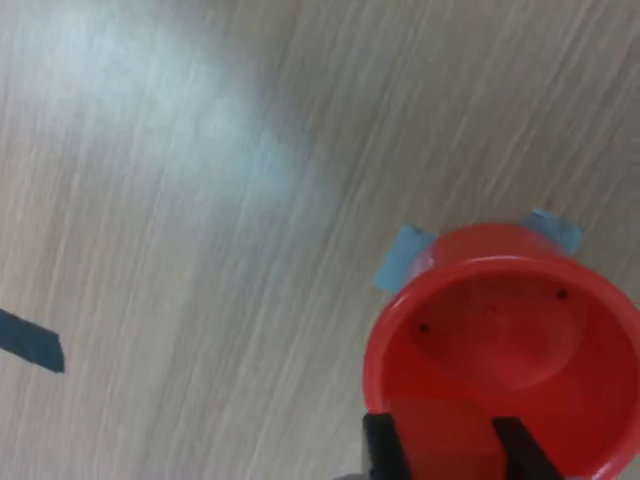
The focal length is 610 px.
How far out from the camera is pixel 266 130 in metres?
0.271

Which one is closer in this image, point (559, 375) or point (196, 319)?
point (559, 375)

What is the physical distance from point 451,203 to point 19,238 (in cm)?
21.4

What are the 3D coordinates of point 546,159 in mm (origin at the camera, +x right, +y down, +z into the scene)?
(93, -34, 252)

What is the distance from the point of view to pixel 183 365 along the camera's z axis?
0.315 m

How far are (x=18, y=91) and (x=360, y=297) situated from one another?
7.33 inches

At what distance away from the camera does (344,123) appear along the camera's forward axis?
0.264 metres

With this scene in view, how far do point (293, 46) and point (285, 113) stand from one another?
0.091 feet

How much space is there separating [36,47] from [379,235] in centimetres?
17.7

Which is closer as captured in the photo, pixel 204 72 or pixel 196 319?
pixel 204 72

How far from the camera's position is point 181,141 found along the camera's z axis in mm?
280

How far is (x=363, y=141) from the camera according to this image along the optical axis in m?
0.264

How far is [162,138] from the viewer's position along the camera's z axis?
0.923 ft

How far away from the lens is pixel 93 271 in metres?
0.309

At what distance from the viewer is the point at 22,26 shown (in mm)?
278

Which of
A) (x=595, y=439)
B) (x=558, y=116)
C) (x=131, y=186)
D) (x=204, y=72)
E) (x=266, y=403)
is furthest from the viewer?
(x=266, y=403)

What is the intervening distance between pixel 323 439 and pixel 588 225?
16.3 centimetres

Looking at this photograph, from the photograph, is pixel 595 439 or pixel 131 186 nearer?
pixel 595 439

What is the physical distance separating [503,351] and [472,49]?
13.0 cm

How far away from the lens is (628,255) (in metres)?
0.257

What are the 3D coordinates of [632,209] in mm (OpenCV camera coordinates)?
(127, -13, 251)

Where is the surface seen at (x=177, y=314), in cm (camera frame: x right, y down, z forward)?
(-7.1, 3.6, 30.7)

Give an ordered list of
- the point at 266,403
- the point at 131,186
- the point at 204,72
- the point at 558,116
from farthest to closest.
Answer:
the point at 266,403, the point at 131,186, the point at 204,72, the point at 558,116
